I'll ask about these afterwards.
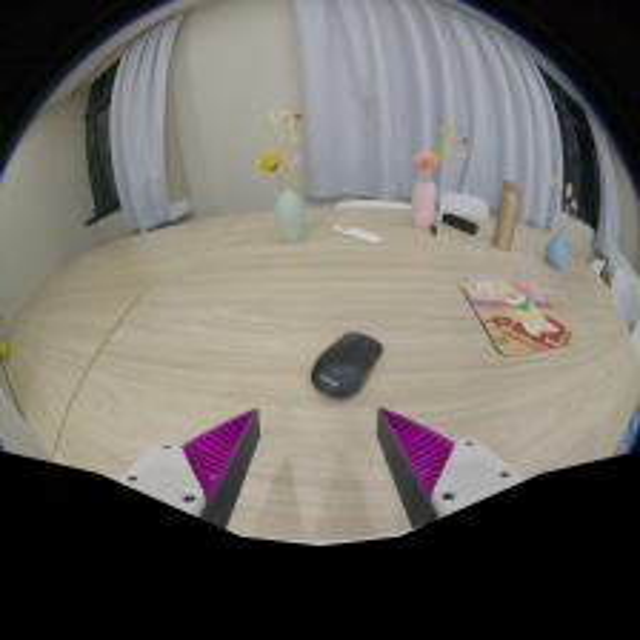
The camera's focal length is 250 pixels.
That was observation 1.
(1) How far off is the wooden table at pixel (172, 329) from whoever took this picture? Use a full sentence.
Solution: The camera sees the wooden table at pixel (172, 329) at a depth of 382 millimeters.
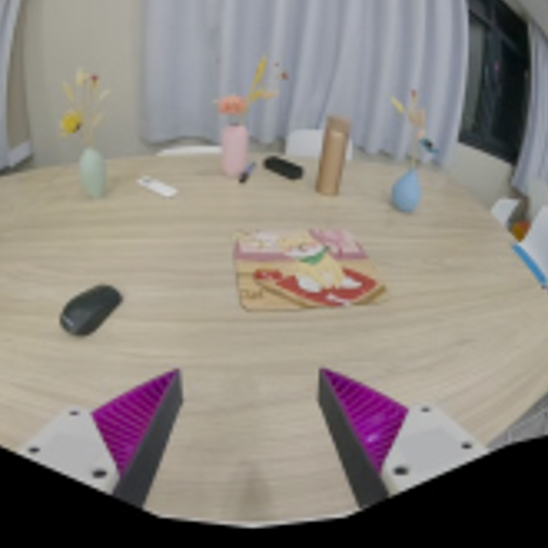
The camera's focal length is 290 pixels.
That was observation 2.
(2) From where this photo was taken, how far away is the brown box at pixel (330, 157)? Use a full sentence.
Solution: Looking through the camera, the brown box at pixel (330, 157) is about 682 millimeters away.
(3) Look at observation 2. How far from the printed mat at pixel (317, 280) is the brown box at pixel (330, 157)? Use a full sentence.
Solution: A straight line from the brown box at pixel (330, 157) to the printed mat at pixel (317, 280) would be 365 millimeters long.
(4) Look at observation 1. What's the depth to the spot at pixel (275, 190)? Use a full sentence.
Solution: The depth of the spot at pixel (275, 190) is 1163 millimeters.
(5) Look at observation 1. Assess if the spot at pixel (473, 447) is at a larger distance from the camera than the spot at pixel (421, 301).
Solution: no
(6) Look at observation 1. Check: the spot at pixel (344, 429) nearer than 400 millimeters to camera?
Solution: yes
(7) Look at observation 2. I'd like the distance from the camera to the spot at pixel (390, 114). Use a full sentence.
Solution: From where the picture was taken, the spot at pixel (390, 114) is about 1255 millimeters away.
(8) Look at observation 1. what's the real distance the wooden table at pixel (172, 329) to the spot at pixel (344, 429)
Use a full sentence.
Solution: Taking depth into account, the wooden table at pixel (172, 329) and the spot at pixel (344, 429) are 328 millimeters apart.
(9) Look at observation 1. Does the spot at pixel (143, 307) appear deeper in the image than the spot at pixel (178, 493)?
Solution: yes
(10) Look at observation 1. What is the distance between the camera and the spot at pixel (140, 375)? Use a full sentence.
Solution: The spot at pixel (140, 375) sits 304 millimeters from the camera.
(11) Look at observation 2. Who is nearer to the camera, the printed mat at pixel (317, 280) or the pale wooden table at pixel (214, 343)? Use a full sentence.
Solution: Looking at the printed mat at pixel (317, 280) and the pale wooden table at pixel (214, 343), what sits nearer the lens is the pale wooden table.
